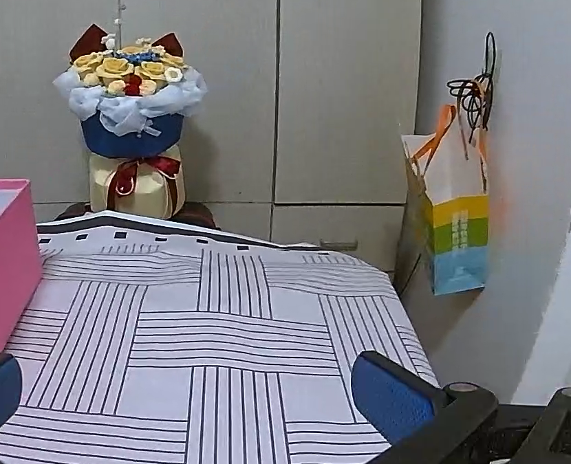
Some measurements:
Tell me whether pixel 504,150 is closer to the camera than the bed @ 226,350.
No.

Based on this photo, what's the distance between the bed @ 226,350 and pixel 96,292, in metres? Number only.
0.158

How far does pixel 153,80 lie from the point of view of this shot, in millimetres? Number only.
845

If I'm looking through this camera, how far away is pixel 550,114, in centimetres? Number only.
66.7

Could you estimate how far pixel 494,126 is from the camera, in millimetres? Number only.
843

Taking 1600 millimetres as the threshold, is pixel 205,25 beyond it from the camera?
No.

